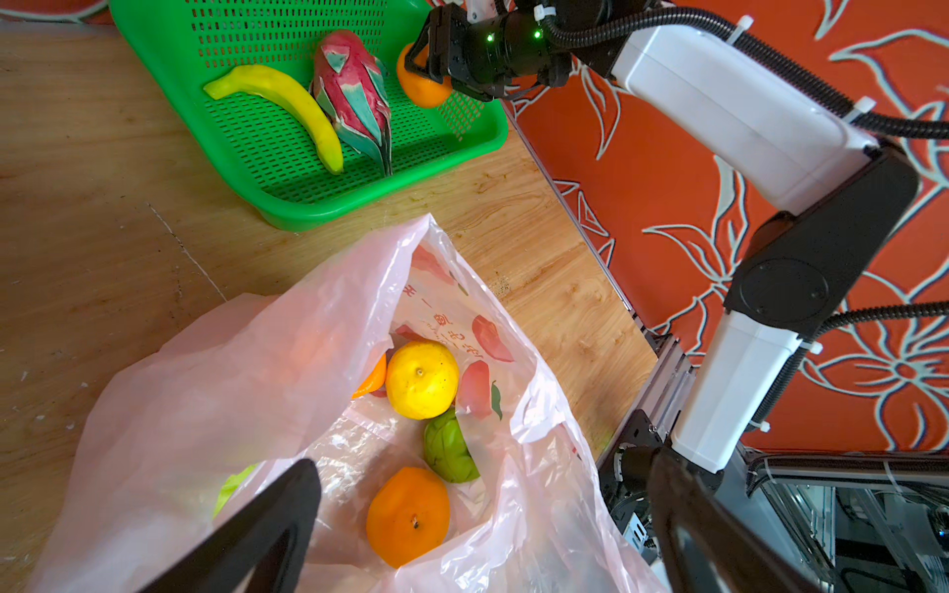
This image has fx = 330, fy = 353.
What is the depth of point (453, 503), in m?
0.332
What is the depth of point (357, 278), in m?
0.139
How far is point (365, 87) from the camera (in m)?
0.407
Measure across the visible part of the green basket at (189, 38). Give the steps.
Actual span ≈ 37.4 cm
Edge pixels: (180, 115), (504, 115)
Apparent span = 504 - 180 = 324 px
